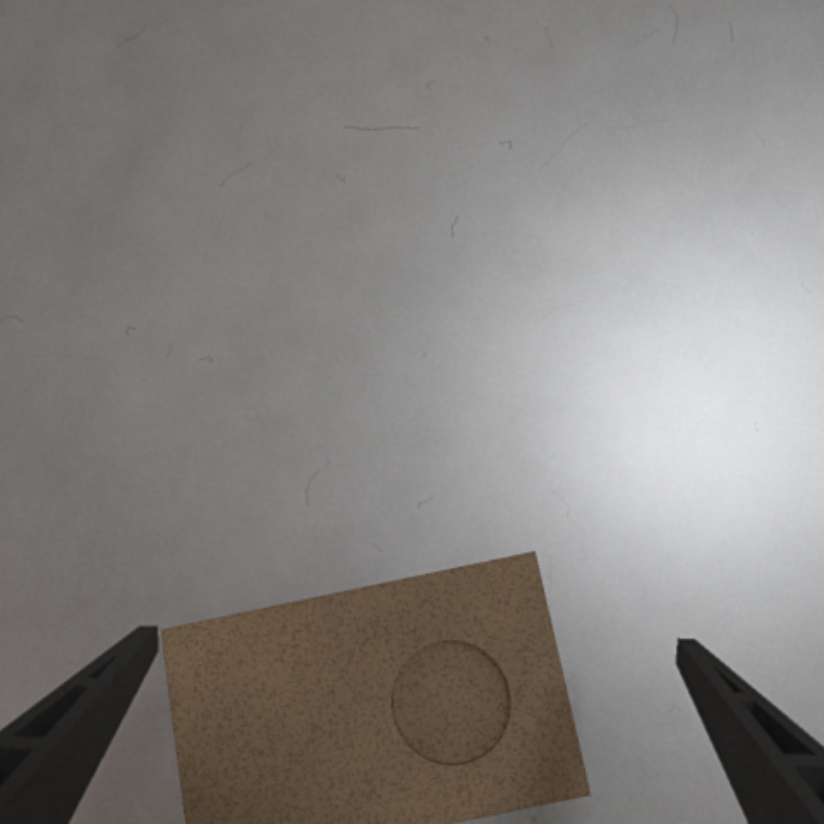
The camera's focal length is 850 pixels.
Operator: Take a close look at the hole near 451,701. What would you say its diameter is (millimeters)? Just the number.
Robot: 33
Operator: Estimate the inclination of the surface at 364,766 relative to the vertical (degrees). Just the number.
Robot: 90
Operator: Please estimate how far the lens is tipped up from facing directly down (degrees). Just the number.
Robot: 13
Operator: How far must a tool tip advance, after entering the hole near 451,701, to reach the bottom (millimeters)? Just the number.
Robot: 3
